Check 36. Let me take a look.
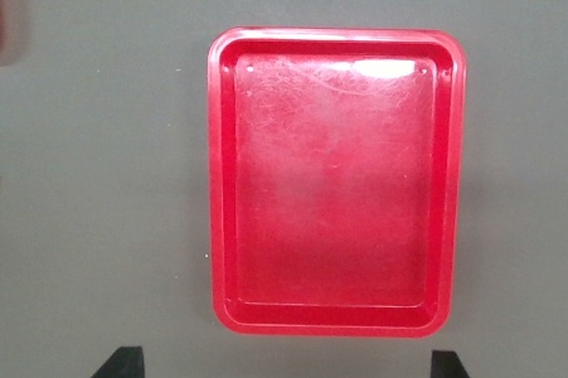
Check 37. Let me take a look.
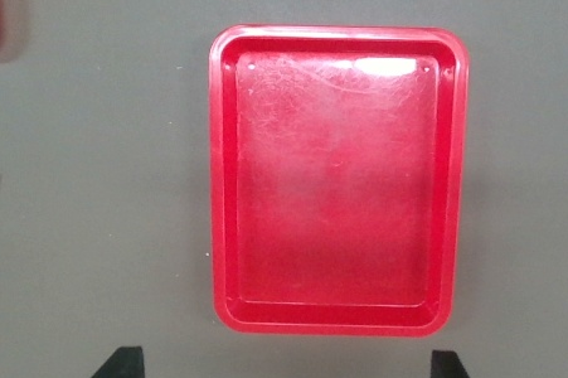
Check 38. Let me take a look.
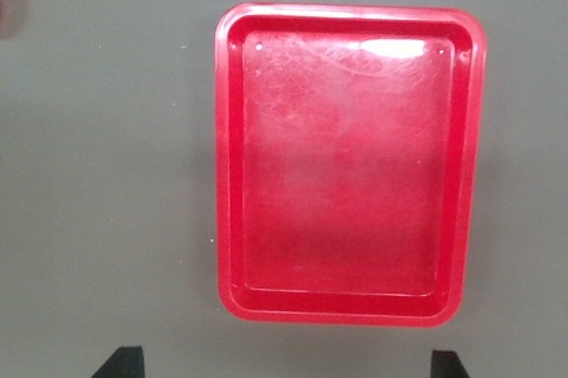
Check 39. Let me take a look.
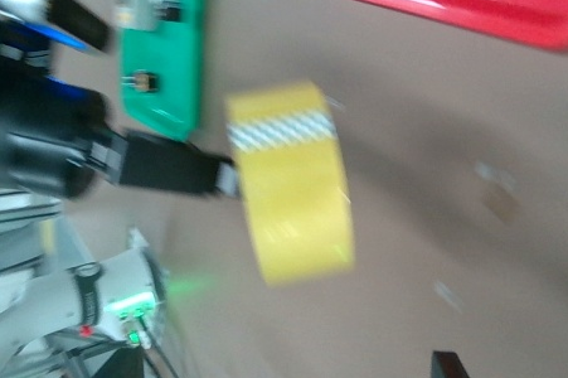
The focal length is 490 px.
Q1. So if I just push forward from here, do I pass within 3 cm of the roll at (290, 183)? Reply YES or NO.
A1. NO

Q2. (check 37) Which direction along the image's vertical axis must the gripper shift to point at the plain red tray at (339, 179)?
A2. up

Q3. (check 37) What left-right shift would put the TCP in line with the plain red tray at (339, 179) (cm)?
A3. right: 3.1 cm

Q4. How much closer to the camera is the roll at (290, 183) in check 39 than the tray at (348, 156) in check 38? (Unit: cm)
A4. 26.0 cm

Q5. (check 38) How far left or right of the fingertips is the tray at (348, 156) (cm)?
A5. right: 4.0 cm

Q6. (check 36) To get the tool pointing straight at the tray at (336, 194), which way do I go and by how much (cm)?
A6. right: 2.8 cm / up: 0.3 cm

